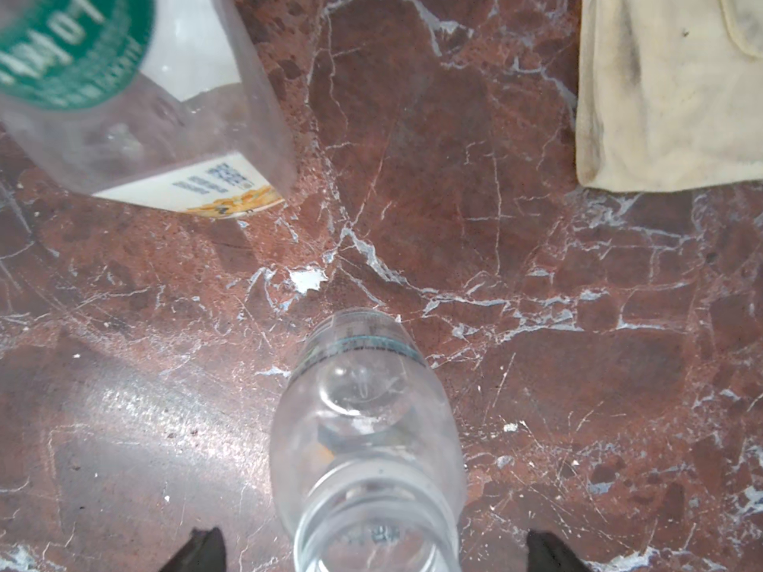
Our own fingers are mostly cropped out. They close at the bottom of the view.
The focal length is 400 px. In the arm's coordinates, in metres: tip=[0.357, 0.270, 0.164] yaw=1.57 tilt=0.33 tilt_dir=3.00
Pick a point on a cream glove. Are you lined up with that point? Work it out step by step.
Cream glove: at (754, 68)
Going straight down, the gripper lands at: (374, 548)
Error right in the image ~ 0.223 m
Error up in the image ~ 0.165 m
Image right, in the arm's axes = (cos(yaw), sin(yaw)) = (cos(1.57), sin(1.57)) = (0.001, 1.000)
Image up, in the arm's axes = (-sin(yaw), cos(yaw)) = (-1.000, 0.001)
Move = error right * image right + error up * image up = 0.223 * (0.001, 1.000) + 0.165 * (-1.000, 0.001) = (-0.165, 0.223) m
Target = tip + move = (0.357, 0.270) + (-0.165, 0.223) = (0.192, 0.493) m
Distance to move = sqrt((-0.165)**2 + 0.223**2) = 0.277 m
Lined up (within 0.02 m)? 0.277 >= 0.02, so no
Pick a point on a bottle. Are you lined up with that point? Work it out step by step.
Bottle: at (367, 461)
Going straight down, the gripper lands at: (374, 548)
Error right in the image ~ -0.002 m
Error up in the image ~ 0.016 m
Image right, in the arm's axes = (cos(yaw), sin(yaw)) = (cos(1.57), sin(1.57)) = (0.001, 1.000)
Image up, in the arm's axes = (-sin(yaw), cos(yaw)) = (-1.000, 0.001)
Move = error right * image right + error up * image up = -0.002 * (0.001, 1.000) + 0.016 * (-1.000, 0.001) = (-0.016, -0.002) m
Target = tip + move = (0.357, 0.270) + (-0.016, -0.002) = (0.341, 0.268) m
Distance to move = sqrt((-0.016)**2 + (-0.002)**2) = 0.016 m
Lined up (within 0.02 m)? 0.016 < 0.02, so yes
